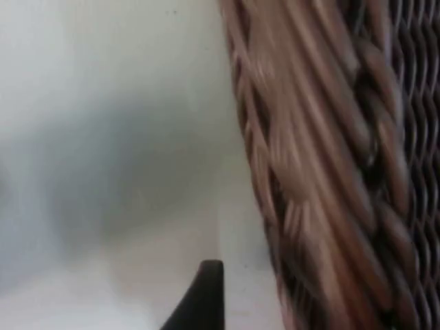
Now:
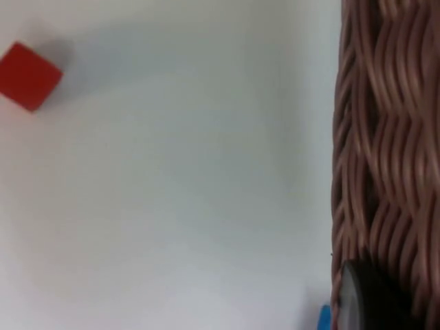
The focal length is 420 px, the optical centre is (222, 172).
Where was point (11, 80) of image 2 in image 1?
out of view
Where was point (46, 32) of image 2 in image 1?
out of view
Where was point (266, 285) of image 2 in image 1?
out of view
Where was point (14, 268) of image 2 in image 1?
out of view
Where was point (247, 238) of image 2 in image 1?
out of view
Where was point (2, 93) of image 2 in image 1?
out of view
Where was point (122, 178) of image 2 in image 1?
out of view
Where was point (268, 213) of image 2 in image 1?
out of view
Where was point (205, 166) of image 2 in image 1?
out of view
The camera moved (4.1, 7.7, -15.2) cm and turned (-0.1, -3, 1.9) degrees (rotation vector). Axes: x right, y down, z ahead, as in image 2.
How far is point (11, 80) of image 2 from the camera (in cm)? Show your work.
Same point in image 1: out of view, so can't triangulate
Depth ≈ 22.5 cm
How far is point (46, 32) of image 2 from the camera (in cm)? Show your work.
Same point in image 1: out of view, so can't triangulate
Depth ≈ 25.6 cm
